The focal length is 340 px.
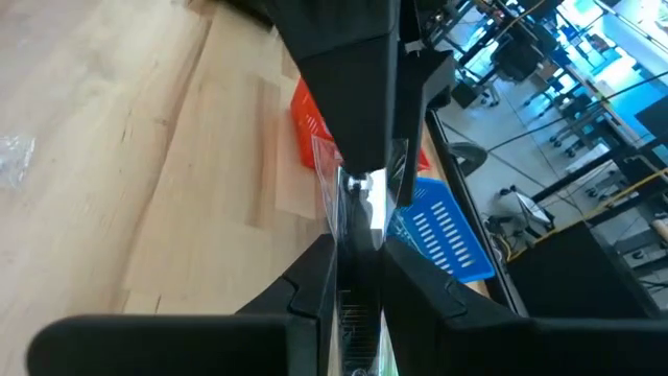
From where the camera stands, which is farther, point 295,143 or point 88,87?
point 295,143

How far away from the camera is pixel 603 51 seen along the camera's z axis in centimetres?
342.9

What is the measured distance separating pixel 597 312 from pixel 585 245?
1.248 ft

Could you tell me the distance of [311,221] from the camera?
0.31 metres

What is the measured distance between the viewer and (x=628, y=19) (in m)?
3.36

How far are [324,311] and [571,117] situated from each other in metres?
4.35

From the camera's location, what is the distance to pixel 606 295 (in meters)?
1.82

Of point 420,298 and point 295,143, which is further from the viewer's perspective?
point 295,143

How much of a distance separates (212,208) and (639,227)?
3.07m

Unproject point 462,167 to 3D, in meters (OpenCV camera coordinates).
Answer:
(0.228, -0.041, 0.588)

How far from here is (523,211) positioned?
2.88 m

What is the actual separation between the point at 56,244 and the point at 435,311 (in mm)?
208

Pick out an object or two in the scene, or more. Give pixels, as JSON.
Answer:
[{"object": "clear-wrapped toiletry", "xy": [359, 198]}]

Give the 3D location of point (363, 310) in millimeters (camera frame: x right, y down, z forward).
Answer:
(9, 35, 98)

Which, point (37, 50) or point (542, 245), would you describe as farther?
point (542, 245)

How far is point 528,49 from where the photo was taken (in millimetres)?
3640

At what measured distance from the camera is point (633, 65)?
3.25 meters

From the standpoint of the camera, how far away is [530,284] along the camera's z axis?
212.3cm
